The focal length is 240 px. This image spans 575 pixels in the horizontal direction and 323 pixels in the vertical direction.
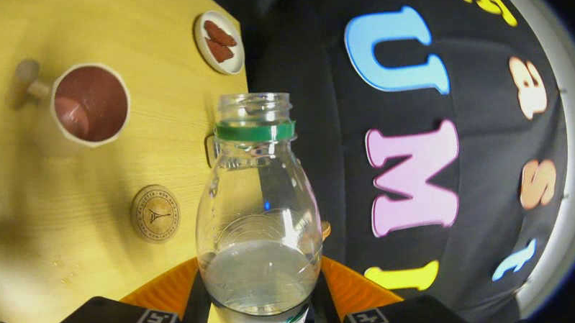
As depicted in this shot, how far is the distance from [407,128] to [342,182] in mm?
270

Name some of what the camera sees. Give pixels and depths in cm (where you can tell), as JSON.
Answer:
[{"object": "table", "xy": [12, 194]}, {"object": "round coaster", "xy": [154, 213], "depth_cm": 28.4}, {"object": "cup", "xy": [90, 103], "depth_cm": 16.9}, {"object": "bottle", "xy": [258, 208], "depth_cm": 8.8}, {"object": "small dish", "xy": [219, 42], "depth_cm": 53.4}]

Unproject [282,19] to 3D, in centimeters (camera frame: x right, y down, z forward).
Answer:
(-0.3, -56.4, 68.1)

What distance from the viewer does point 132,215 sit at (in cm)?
25.0

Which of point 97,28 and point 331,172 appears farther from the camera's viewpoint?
point 331,172

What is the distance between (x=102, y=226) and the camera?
0.208 meters

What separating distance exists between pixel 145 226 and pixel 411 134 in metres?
0.693

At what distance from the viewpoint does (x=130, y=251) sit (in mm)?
239

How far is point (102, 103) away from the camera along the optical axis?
0.559ft

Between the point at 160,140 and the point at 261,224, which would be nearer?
the point at 261,224

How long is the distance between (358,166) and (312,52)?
16.87 inches

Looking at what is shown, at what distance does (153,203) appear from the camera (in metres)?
0.285

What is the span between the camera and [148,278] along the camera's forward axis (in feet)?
0.809

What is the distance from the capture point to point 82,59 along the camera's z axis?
0.196 m

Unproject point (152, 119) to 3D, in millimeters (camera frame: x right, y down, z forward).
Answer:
(-217, -80, 333)

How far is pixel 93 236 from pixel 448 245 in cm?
93.6

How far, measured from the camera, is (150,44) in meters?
0.332

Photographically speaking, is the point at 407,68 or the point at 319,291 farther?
the point at 407,68
